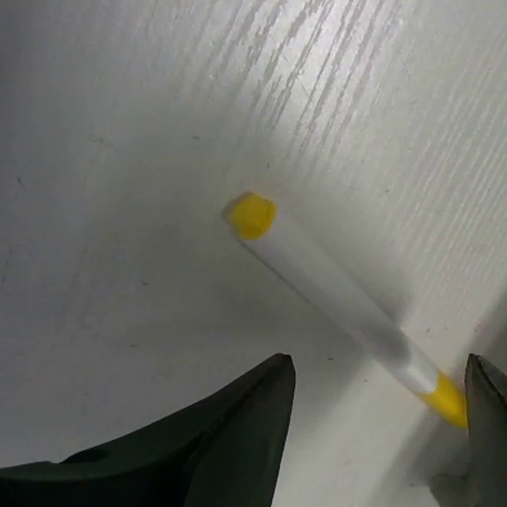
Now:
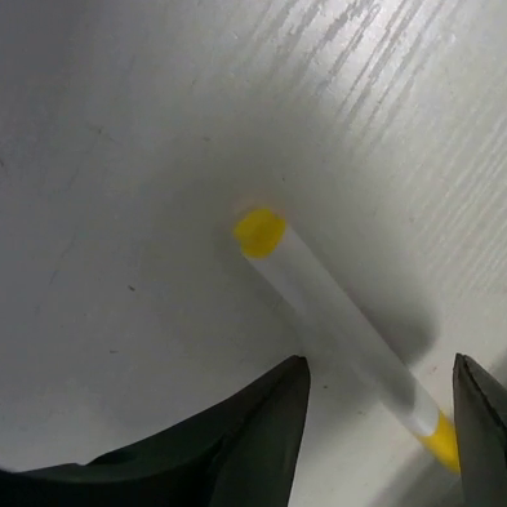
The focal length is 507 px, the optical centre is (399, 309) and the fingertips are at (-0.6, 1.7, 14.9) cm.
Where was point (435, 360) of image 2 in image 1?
[427, 321]
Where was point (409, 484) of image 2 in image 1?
[421, 446]
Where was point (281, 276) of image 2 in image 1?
[277, 255]
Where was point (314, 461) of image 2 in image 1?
[327, 433]
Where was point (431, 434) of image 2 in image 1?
[433, 390]
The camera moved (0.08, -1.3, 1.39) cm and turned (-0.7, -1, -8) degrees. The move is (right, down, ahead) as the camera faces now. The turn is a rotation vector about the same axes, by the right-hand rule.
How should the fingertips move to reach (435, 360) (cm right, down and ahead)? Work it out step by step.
Match in image 1: (427, 321)
Lens distortion: small
Corrected for the turn = (427, 321) rotated by (0.7, 1, 8) degrees = (434, 319)
Disparity in y = 319 - 360 = -41 px
Pixels from centre = 319 - 309 = 10 px
Depth = (focal length · move down - pixels from centre · move ahead) / disparity = (507 · (-1.3) - 10 · 1.39) / (-41) = (-659.1 - 13.9) / (-41) = -673 / (-41) = 16.4 cm
Right of the camera = (x - centre x) · depth / focal length = (435 - 399) · 16.4 / 507 = 1.2 cm
Down from the camera = (y - centre y) · depth / focal length = (360 - 309) · 16.4 / 507 = 1.6 cm
From the fingertips = (right, down, depth) - fingertips = (1.2, 1.6, 16.4) - (-0.6, 1.7, 14.9) = (1.8, -0.1, 1.5) cm
Between the fingers? maybe
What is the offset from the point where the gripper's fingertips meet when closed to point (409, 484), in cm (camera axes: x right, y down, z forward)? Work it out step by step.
Match in image 1: (421, 446)
Lens distortion: small
Corrected for the turn = (421, 446) rotated by (0.7, 1, 8) degrees = (411, 442)
Disparity in y = 442 - 484 = -42 px
Pixels from centre = 442 - 309 = 133 px
Depth = (focal length · move down - pixels from centre · move ahead) / disparity = (507 · (-1.3) - 133 · 1.39) / (-42) = (-659.1 - 184.87) / (-42) = -843.97 / (-42) = 20.1 cm
Right of the camera = (x - centre x) · depth / focal length = (409 - 399) · 20.1 / 507 = 0.4 cm
Down from the camera = (y - centre y) · depth / focal length = (484 - 309) · 20.1 / 507 = 6.9 cm
From the fingertips = (right, down, depth) - fingertips = (0.4, 6.9, 20.1) - (-0.6, 1.7, 14.9) = (1.0, 5.2, 5.2) cm
Between the fingers? no
